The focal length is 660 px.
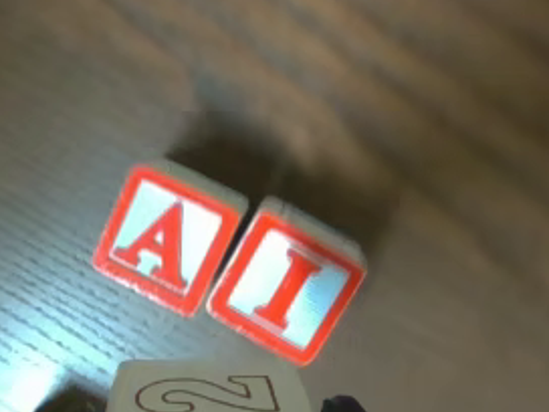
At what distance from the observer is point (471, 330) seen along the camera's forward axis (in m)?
0.191

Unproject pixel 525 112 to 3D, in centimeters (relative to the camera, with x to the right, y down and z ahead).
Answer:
(6.6, -2.5, 18.4)

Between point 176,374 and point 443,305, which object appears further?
point 443,305

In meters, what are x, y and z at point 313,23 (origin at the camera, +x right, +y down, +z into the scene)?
(0.010, -0.050, 0.183)

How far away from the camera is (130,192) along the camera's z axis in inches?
6.27

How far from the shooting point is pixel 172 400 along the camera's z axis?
90mm

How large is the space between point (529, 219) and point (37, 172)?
141 mm

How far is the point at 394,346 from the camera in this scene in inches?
7.58

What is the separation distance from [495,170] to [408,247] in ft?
0.102

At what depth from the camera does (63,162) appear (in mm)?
190

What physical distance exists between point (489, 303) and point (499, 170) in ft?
0.122

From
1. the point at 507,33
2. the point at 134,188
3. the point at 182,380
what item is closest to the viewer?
the point at 182,380

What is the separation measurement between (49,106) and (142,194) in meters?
0.052

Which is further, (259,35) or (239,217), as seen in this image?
(259,35)

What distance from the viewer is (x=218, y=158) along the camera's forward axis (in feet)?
0.616

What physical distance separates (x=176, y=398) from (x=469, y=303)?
120 mm

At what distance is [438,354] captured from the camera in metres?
0.192

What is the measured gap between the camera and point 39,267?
0.194 metres

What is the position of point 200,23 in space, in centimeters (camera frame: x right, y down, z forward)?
(-2.1, -5.1, 18.4)

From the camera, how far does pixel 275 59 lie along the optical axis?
18.4 centimetres

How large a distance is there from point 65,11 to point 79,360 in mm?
105

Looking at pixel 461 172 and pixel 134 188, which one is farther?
pixel 461 172

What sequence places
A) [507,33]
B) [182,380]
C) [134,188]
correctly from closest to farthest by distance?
[182,380] → [134,188] → [507,33]
